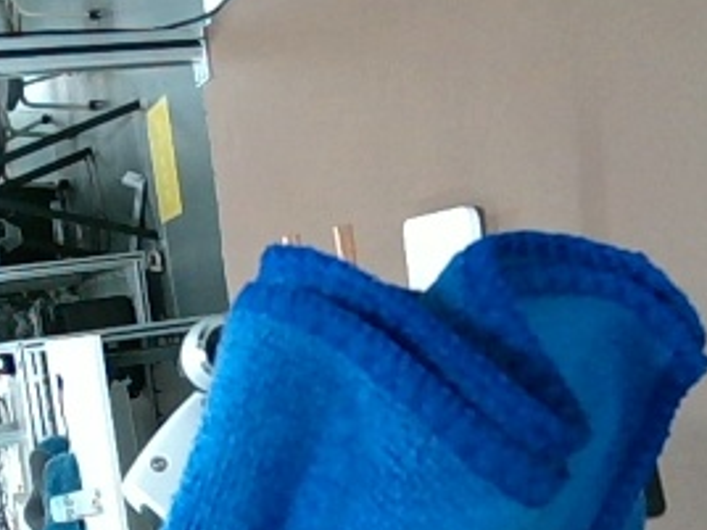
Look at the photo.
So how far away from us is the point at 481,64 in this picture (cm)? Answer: 83.6 centimetres
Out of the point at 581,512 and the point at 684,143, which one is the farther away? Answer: The point at 684,143
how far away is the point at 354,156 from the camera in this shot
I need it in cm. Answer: 104.7 centimetres
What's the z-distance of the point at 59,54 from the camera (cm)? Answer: 136.2 centimetres
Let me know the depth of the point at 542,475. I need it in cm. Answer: 13.7 centimetres
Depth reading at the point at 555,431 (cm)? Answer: 13.8 centimetres
